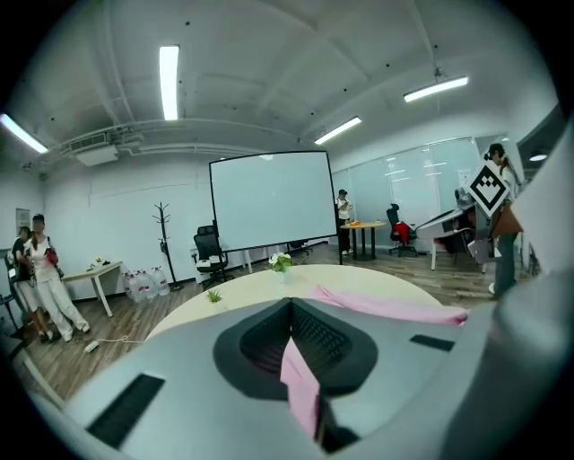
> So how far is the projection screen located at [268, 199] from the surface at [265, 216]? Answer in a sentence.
A straight line from the projection screen located at [268, 199] to the surface at [265, 216] would be 0.17 m long.
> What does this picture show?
A wide fisheye view of a bright room with a large white screen, tables, office chairs and several people standing around, with a gripper holding pink cloth in the foreground.
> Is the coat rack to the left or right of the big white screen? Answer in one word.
Left
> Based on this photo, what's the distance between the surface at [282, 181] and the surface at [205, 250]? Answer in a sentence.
The surface at [282, 181] and the surface at [205, 250] are 2.06 m apart.
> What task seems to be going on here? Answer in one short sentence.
A gripper seems to be handling a piece of pink cloth at a table.
